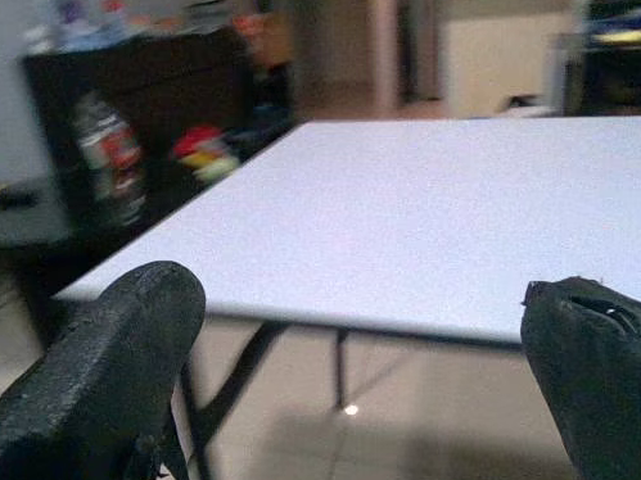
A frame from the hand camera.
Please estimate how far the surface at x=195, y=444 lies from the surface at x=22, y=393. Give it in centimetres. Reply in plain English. Close to 60.6 centimeters.
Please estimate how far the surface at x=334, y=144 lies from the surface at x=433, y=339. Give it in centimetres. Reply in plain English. Close to 52.5 centimeters.
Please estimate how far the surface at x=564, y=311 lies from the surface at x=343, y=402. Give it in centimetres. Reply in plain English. Close to 109.0 centimeters.
